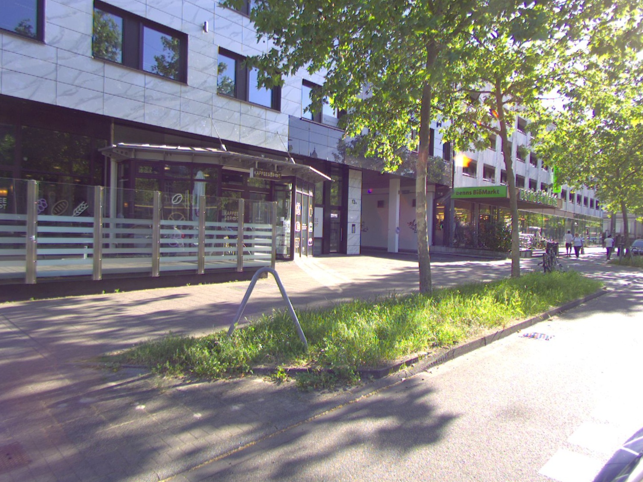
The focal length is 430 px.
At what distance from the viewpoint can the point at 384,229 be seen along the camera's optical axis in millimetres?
30772

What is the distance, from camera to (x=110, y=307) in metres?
6.94

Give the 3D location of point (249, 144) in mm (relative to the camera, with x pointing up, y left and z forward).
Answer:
(3703, 2865, 16845)

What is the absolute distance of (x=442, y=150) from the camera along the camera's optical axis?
1042 inches

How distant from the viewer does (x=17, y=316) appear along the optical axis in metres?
6.07

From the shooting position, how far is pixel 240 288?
9.67 meters

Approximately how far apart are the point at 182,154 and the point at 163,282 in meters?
5.04

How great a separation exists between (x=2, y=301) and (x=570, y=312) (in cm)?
1055

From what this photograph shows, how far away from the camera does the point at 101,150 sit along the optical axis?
1268 centimetres

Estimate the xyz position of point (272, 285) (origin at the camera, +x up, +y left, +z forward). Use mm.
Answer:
(-1023, 1173, 10136)

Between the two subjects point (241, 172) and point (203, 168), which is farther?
point (241, 172)

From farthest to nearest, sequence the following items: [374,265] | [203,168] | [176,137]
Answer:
[374,265], [176,137], [203,168]

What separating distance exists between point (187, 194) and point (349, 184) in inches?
401

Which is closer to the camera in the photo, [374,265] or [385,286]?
[385,286]

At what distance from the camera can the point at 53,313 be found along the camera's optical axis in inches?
250

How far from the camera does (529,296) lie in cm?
892

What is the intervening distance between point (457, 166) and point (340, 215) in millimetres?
15686

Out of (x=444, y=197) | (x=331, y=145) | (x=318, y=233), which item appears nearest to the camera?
(x=331, y=145)

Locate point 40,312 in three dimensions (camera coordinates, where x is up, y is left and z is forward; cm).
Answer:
(-108, 442, 646)

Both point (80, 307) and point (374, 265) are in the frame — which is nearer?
point (80, 307)

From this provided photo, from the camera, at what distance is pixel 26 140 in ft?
39.7

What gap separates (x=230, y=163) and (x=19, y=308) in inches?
320

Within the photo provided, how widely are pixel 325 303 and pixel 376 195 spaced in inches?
932
